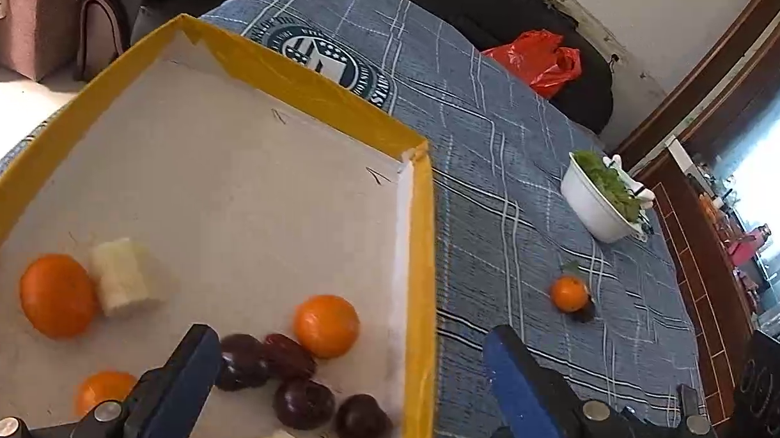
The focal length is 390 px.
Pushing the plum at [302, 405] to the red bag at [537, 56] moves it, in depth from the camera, farther
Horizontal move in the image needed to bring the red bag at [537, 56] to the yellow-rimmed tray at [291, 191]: left.
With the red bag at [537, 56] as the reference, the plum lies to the left in the picture.
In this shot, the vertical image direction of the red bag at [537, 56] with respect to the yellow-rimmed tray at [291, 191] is up.
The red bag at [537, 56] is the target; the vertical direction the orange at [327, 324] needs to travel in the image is up.
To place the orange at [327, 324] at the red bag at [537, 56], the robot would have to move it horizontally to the right in the image.
